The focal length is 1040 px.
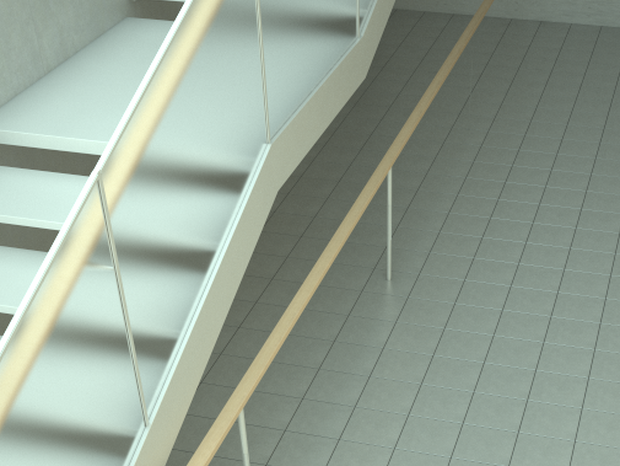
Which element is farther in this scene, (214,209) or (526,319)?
(526,319)

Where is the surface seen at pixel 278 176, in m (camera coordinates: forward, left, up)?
(5.32, 0.15, 0.25)

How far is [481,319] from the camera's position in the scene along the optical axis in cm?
690

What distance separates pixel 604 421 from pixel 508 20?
7.22 metres

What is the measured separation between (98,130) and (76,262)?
2114 mm

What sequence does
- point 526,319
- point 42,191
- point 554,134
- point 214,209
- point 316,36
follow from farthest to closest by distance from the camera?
point 554,134
point 526,319
point 316,36
point 42,191
point 214,209

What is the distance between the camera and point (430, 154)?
924 cm

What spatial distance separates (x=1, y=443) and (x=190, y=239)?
4.77 feet

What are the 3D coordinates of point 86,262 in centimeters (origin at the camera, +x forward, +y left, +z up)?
(362, 74, -11)

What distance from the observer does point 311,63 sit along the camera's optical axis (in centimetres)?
571

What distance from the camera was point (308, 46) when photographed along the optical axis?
565cm

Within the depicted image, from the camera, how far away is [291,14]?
5367 millimetres

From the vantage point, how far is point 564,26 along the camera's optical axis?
1208cm

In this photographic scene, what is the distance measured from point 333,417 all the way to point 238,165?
1791mm

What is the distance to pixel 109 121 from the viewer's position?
18.7 feet

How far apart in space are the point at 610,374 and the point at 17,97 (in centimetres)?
366

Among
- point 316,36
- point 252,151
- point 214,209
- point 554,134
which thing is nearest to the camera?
point 214,209

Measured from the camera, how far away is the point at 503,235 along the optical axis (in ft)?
26.0

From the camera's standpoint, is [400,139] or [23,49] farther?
[400,139]

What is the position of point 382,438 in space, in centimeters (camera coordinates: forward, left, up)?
(581, -40, -112)

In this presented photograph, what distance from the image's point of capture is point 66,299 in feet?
11.5

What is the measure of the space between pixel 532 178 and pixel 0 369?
20.6ft

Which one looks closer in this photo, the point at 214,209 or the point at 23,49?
the point at 214,209
